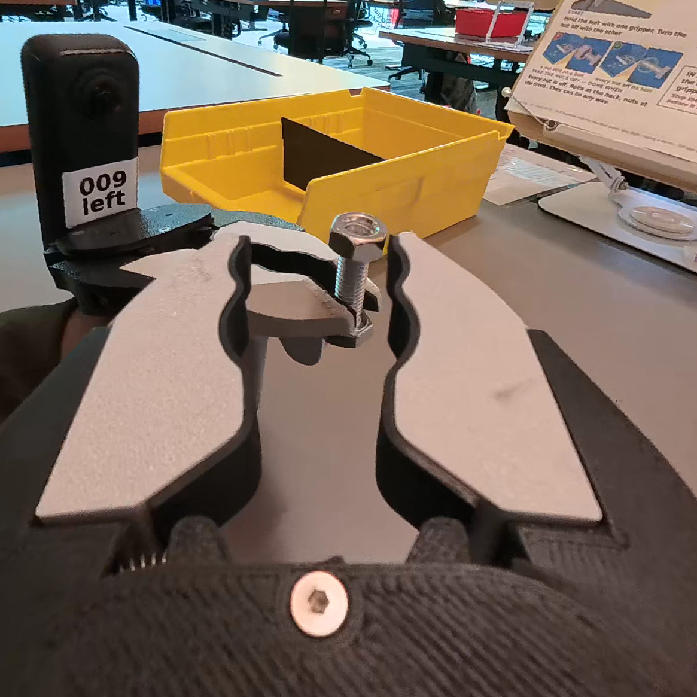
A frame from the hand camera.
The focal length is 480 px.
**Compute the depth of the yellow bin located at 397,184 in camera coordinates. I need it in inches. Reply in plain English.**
Depth: 15.2 in.

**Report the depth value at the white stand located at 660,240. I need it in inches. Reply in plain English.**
Roughly 20.4 in from the viewpoint.

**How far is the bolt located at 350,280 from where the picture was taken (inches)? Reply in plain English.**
I'd say 5.9 in.

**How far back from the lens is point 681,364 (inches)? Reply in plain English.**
Roughly 14.6 in from the viewpoint.

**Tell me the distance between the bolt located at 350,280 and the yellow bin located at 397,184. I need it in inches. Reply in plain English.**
approx 10.5 in

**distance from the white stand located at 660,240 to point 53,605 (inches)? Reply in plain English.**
Straight line: 23.8 in.

